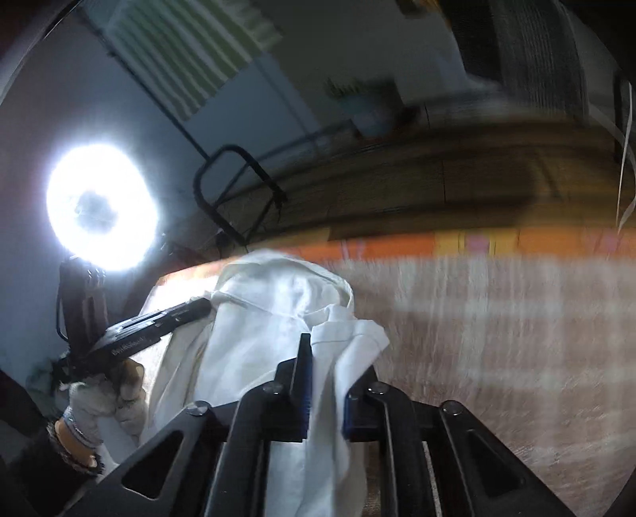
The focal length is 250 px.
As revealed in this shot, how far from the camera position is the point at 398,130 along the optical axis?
17.55 inches

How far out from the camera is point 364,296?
156mm

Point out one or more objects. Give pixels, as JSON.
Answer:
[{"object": "white garment", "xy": [270, 318]}, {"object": "bright ring light", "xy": [101, 207]}]

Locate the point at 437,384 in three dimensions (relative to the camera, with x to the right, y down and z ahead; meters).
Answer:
(0.058, 0.055, 0.102)

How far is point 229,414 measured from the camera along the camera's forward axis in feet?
0.219

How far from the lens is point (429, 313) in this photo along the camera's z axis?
0.413 ft

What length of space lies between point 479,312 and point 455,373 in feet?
0.114

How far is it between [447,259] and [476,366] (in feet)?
0.223

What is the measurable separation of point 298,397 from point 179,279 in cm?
39.8

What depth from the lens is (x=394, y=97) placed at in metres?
0.400

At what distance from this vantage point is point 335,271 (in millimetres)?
183

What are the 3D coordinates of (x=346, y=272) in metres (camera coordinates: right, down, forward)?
(0.019, -0.001, 0.175)

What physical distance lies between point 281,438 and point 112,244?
47.9cm

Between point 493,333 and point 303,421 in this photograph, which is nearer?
point 303,421

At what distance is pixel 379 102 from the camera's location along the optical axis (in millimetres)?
404

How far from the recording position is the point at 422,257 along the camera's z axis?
14.8 cm

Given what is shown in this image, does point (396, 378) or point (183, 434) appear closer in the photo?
point (183, 434)
